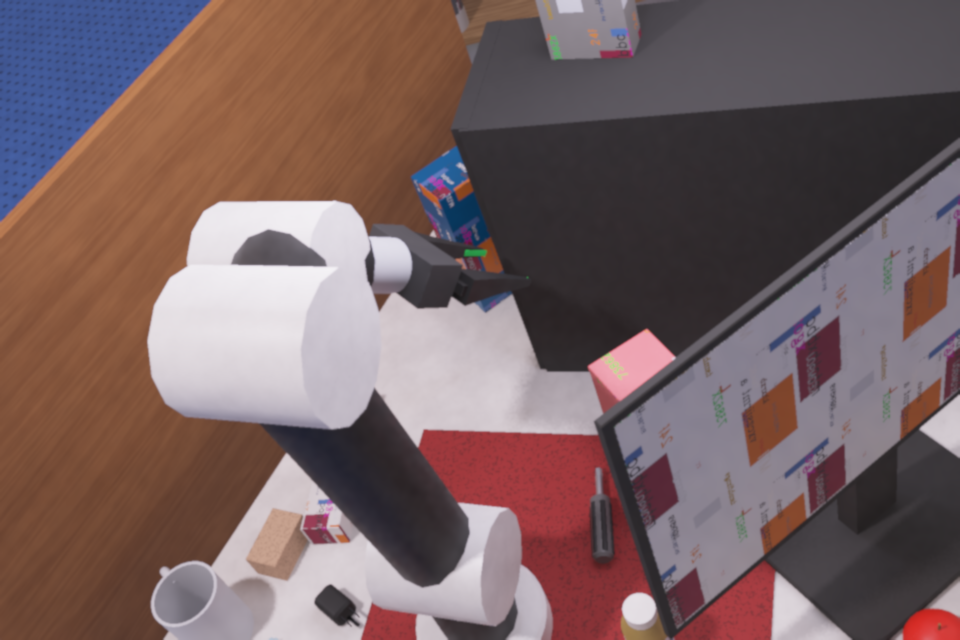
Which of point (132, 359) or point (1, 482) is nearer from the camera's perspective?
point (1, 482)

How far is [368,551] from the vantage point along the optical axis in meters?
0.978

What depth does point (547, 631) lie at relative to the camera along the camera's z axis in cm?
107.6

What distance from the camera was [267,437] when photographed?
58.09 inches

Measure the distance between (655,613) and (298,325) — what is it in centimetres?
49.8

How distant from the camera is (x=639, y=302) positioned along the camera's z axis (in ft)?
3.889

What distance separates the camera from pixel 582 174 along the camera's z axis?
105.4cm

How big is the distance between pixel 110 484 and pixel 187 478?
0.410ft

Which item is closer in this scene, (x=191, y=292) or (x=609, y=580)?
(x=191, y=292)

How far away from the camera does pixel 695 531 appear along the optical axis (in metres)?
0.838

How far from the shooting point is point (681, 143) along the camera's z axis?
0.998 meters

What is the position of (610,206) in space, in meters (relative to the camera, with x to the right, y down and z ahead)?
(0.132, -0.115, 1.080)

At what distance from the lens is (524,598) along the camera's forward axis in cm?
108.9

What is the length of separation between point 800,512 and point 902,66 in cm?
39.9

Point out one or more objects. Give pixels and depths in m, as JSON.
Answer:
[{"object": "box", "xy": [278, 545], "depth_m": 1.218}, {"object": "bottle", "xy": [641, 619], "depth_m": 0.971}]

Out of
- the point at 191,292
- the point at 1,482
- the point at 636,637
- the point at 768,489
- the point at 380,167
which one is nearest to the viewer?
the point at 191,292

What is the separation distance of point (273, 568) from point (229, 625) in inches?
3.19

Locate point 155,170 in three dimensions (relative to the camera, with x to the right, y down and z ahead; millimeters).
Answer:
(-369, -170, 1215)
